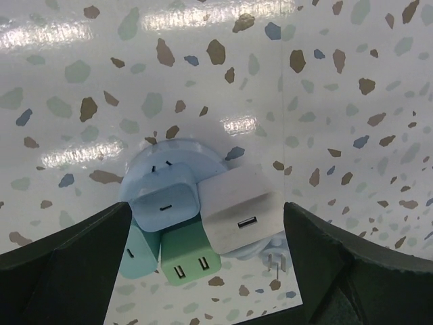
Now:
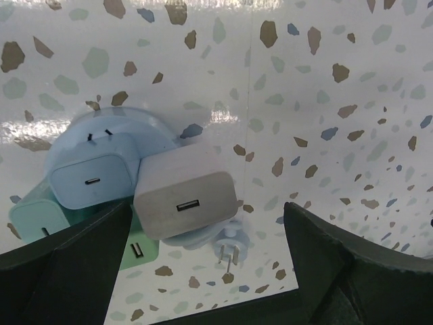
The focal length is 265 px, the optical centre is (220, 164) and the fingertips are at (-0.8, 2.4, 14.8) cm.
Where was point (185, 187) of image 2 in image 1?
[243, 207]
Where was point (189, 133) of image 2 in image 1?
[232, 155]
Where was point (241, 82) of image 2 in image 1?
[276, 105]
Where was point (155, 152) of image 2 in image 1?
[208, 176]
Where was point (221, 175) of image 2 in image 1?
[273, 194]
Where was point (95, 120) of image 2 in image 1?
[156, 154]
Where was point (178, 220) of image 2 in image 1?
[240, 235]
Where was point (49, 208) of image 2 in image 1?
[132, 232]
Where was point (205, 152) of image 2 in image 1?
[254, 173]
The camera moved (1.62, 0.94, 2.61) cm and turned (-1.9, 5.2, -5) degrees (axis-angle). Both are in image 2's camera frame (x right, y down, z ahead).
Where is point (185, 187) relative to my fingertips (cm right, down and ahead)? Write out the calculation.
Same point in image 1: (243, 207)
Lens distortion: small
Corrected for the turn = (243, 207) rotated by (1.9, -5.2, 5) degrees = (215, 199)
Parallax in x = 215 - 185 = 30 px
Pixels from centre = 215 - 220 = -5 px
Depth = (focal length * move right - pixels from centre * move ahead) / parallax = (265 * 1.62 - (-5) * 2.61) / 30 = (429.3 - (-13.05)) / 30 = 442.35 / 30 = 14.7 cm
Right of the camera = (x - centre x) * depth / focal length = (185 - 220) * 14.7 / 265 = -1.9 cm
Down from the camera = (y - centre y) * depth / focal length = (187 - 164) * 14.7 / 265 = 1.3 cm
From the fingertips = (right, down, depth) - fingertips = (-1.9, 1.3, 14.7) - (-0.8, 2.4, 14.8) = (-1.1, -1.1, -0.1) cm
Would the fingertips close on that exact spot? maybe
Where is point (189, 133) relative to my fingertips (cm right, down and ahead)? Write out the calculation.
Same point in image 1: (232, 155)
Lens distortion: small
Corrected for the turn = (232, 155) rotated by (1.9, -5.2, 5) degrees = (209, 146)
Parallax in x = 209 - 189 = 20 px
Pixels from centre = 209 - 220 = -11 px
Depth = (focal length * move right - pixels from centre * move ahead) / parallax = (265 * 1.62 - (-11) * 2.61) / 20 = (429.3 - (-28.71)) / 20 = 458.01 / 20 = 22.9 cm
Right of the camera = (x - centre x) * depth / focal length = (189 - 220) * 22.9 / 265 = -2.7 cm
Down from the camera = (y - centre y) * depth / focal length = (133 - 164) * 22.9 / 265 = -2.7 cm
From the fingertips = (right, down, depth) - fingertips = (-2.7, -2.7, 22.9) - (-0.8, 2.4, 14.8) = (-1.9, -5.1, 8.1) cm
Would the fingertips close on that exact spot? no
